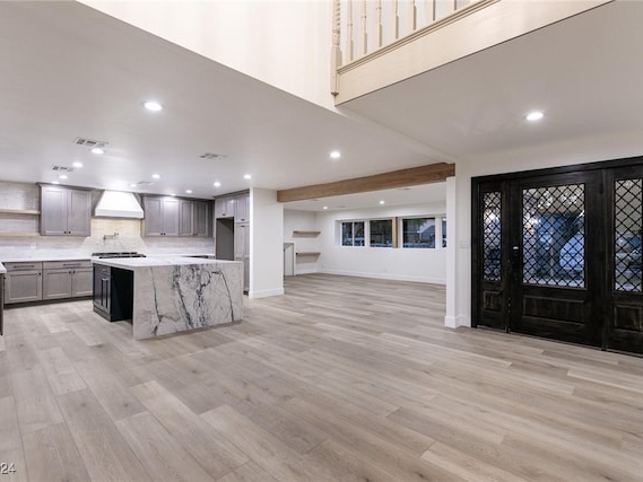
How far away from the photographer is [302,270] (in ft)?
39.5

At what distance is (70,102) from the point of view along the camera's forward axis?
270 cm

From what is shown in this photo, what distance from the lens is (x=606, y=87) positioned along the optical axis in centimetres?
254

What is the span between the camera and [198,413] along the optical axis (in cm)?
235

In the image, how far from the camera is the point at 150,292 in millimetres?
4216

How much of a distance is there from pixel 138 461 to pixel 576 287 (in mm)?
4664

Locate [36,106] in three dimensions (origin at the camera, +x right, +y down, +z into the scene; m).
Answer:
(-2.48, -1.17, 2.80)

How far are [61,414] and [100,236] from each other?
6107mm

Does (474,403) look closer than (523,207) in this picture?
Yes

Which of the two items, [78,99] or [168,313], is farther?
[168,313]

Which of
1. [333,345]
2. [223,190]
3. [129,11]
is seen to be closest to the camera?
[129,11]

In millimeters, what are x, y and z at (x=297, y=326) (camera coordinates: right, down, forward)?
(-347, 1240, 4739)

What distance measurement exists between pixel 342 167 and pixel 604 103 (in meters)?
3.13

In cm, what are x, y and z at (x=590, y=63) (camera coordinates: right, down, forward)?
(176, -116, 220)

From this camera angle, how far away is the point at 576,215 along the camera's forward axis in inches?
158

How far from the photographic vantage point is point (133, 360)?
3361 mm

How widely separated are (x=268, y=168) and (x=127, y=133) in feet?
7.04

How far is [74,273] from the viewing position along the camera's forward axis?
6386 mm

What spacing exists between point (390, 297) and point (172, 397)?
537 centimetres

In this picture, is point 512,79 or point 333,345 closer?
point 512,79

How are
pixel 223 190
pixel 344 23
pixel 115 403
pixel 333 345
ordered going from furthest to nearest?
pixel 223 190, pixel 333 345, pixel 344 23, pixel 115 403

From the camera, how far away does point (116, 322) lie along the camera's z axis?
4942 millimetres

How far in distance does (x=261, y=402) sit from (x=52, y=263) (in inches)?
234
